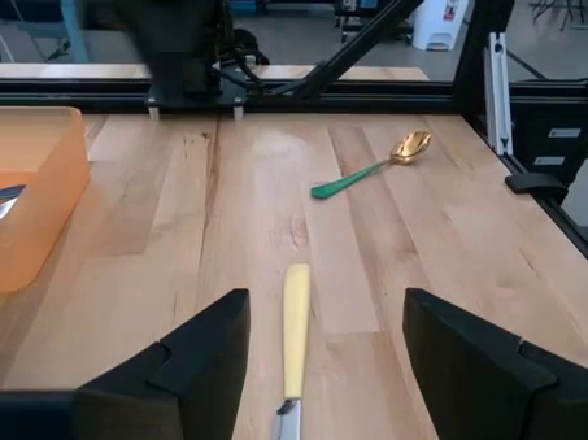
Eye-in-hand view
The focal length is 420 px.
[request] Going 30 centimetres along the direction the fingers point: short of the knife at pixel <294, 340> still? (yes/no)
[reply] no
